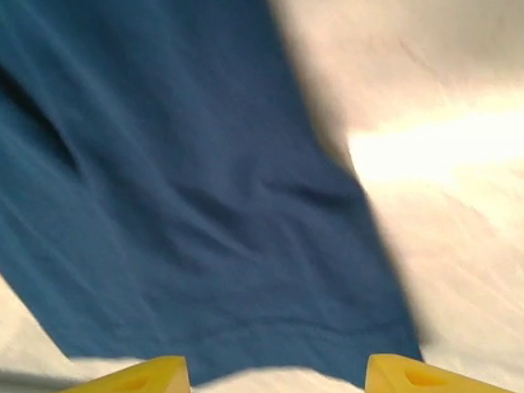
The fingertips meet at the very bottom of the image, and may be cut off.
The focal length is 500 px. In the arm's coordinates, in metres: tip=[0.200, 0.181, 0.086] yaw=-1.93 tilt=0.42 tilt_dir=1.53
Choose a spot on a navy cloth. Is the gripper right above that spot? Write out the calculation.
Navy cloth: at (79, 73)
Going straight down, the gripper lands at: (372, 175)
Error right in the image ≈ -0.102 m
Error up in the image ≈ 0.022 m
Image right, in the arm's axes = (cos(yaw), sin(yaw)) = (cos(-1.93), sin(-1.93)) = (-0.352, -0.936)
Image up, in the arm's axes = (-sin(yaw), cos(yaw)) = (0.936, -0.352)
Move = error right · image right + error up · image up = -0.102 · (-0.352, -0.936) + 0.022 · (0.936, -0.352) = (0.056, 0.088) m
Goal = tip + move = (0.200, 0.181) + (0.056, 0.088) = (0.256, 0.269) m
Length of the move = √(0.056² + 0.088²) = 0.104 m
Lined up (within 0.02 m)? 0.104 ≥ 0.02, so no
